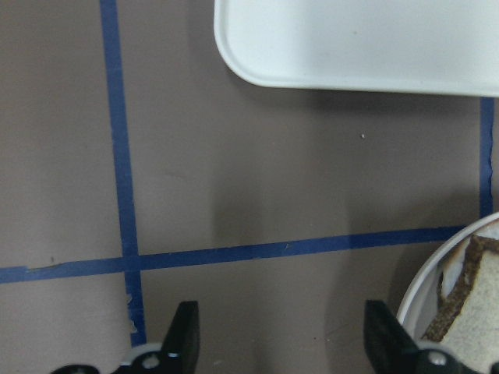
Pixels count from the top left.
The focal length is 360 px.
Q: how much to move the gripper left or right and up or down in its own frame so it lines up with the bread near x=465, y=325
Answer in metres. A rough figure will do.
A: Move 0.11 metres right and 0.03 metres down.
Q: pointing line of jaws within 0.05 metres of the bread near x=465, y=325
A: No.
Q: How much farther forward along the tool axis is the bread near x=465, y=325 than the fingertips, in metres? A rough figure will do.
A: About 0.05 metres, forward only.
